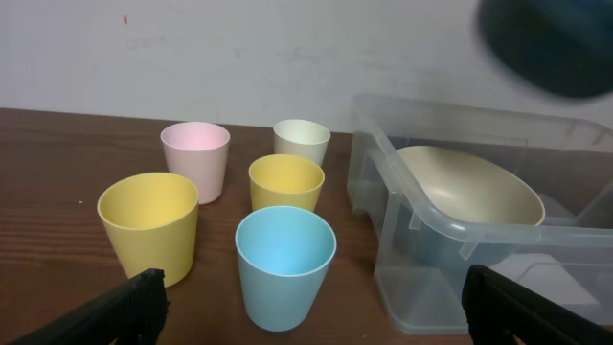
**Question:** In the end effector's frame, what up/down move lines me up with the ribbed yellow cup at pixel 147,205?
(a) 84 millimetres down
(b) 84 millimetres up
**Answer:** (a) 84 millimetres down

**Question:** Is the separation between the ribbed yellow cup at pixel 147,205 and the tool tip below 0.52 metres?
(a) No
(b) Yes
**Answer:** (b) Yes

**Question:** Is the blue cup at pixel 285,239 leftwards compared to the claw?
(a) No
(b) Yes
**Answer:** (b) Yes

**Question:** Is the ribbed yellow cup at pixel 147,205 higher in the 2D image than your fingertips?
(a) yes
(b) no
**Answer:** (a) yes

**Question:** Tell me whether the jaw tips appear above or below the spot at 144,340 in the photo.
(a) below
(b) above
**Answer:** (b) above

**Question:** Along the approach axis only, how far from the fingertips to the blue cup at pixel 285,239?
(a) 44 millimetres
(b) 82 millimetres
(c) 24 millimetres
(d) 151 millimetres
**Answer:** (d) 151 millimetres

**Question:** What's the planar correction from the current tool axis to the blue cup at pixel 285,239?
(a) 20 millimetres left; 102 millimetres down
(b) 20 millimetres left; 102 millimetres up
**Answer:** (a) 20 millimetres left; 102 millimetres down

